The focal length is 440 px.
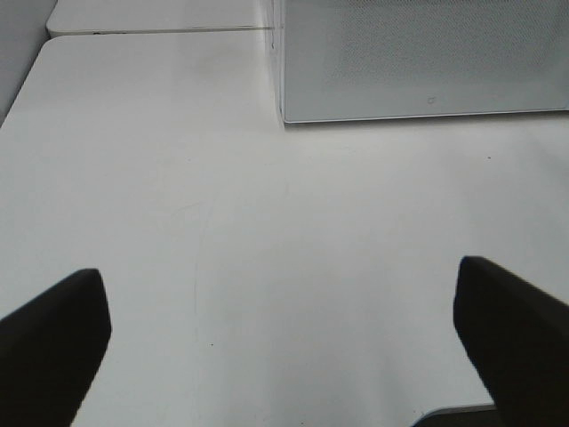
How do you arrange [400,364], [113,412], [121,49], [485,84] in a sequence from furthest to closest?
[121,49] > [485,84] > [400,364] > [113,412]

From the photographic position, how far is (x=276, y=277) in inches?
16.21

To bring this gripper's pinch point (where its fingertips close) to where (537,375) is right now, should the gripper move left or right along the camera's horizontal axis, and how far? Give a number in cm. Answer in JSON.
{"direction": "right", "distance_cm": 5.1}

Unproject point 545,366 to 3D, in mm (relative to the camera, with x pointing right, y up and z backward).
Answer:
(51, -34, -86)

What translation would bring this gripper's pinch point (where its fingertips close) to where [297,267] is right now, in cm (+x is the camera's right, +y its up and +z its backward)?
(1.4, -3.8, -29.8)

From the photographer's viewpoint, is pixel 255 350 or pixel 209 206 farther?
pixel 209 206

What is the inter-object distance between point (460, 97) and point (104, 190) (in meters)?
0.419

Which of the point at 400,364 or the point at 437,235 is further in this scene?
the point at 437,235

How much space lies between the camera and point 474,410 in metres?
0.343

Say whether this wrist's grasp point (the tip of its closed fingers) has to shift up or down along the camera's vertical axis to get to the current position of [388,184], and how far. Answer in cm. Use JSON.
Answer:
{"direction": "up", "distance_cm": 4.2}

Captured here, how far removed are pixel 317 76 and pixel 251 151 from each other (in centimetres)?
11.6

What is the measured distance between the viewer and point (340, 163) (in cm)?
50.4

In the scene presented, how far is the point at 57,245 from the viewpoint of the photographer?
1.418 feet

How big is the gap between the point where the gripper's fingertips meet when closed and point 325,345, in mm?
271

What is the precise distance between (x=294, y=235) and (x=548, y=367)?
0.359 metres

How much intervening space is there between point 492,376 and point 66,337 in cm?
10.0

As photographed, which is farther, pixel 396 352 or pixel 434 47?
pixel 434 47

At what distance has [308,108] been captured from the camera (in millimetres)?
510

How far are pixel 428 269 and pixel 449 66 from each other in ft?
0.739

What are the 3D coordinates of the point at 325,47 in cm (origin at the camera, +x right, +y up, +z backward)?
(4.4, 14.8, -44.6)

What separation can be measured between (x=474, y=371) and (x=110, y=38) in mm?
636

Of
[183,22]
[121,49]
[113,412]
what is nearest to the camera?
[113,412]

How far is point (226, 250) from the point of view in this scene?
0.430 m

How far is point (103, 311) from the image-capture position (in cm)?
11.9

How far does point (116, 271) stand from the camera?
0.414 meters

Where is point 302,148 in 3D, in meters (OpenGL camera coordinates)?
(0.024, 0.055, -0.520)

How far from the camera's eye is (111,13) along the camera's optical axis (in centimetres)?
70.1
